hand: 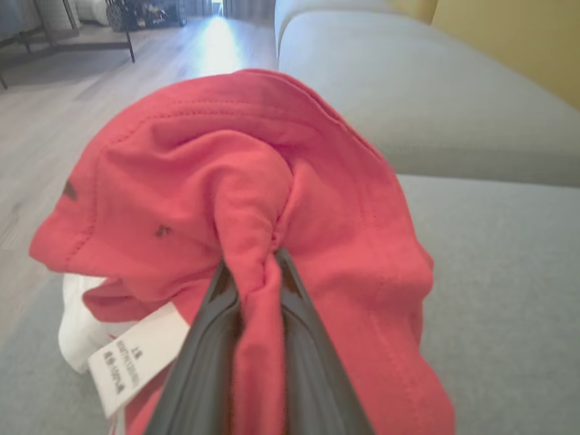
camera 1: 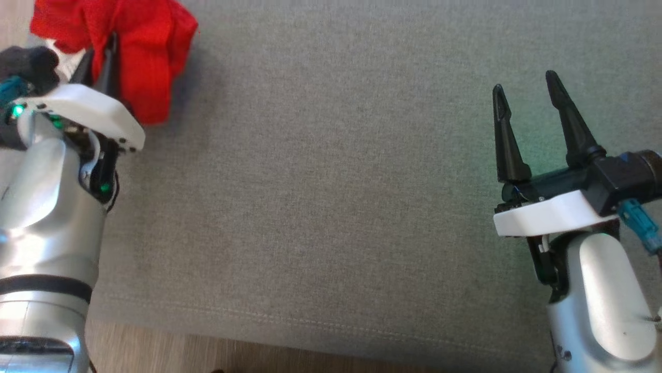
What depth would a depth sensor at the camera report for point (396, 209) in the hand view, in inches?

4.8

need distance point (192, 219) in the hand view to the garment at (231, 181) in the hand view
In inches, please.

0.7

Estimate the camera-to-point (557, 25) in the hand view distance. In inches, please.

28.7

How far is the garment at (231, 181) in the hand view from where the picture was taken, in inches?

3.6

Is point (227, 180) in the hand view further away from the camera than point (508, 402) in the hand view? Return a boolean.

False

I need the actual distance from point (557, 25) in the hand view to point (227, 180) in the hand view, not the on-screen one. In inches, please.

39.3

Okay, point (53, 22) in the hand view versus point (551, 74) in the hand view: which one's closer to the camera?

point (551, 74) in the hand view

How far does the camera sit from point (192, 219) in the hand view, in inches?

3.5

